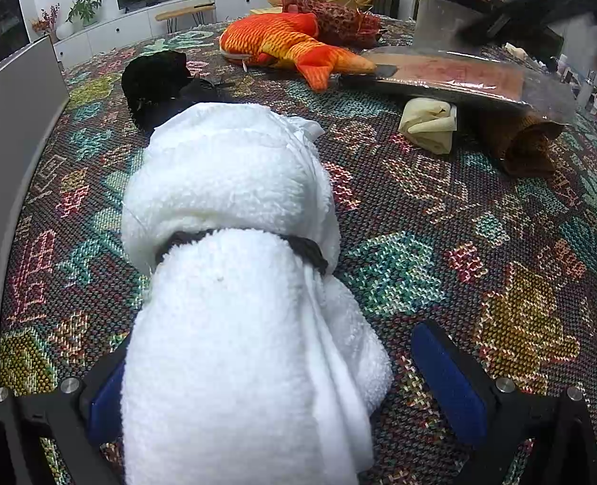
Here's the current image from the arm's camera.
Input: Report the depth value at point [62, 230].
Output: about 134 millimetres
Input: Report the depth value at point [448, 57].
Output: about 197 millimetres
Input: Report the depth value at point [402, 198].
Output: about 155 millimetres
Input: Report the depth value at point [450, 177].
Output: about 167 millimetres
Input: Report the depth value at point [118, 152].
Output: about 176 millimetres
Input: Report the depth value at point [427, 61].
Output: about 201 millimetres
